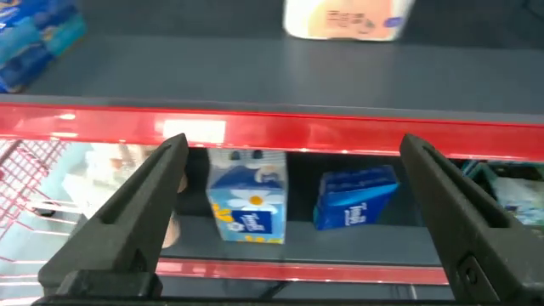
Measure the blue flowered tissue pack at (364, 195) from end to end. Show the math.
Real span ≈ 14.4 cm
Endpoints: (318, 202), (393, 192)
Span in pixels = sqrt((393 - 318)^2 + (202 - 192)^2) = 76 px
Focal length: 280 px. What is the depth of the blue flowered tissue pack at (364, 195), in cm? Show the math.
Depth = focal length * real span / span in pixels = 280 * 14.4 / 76 = 53.1 cm
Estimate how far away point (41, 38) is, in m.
0.304
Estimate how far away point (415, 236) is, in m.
0.608
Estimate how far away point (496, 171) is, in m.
0.483
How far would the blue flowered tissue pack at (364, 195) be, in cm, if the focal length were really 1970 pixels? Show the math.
Depth = focal length * real span / span in pixels = 1970 * 14.4 / 76 = 373.3 cm
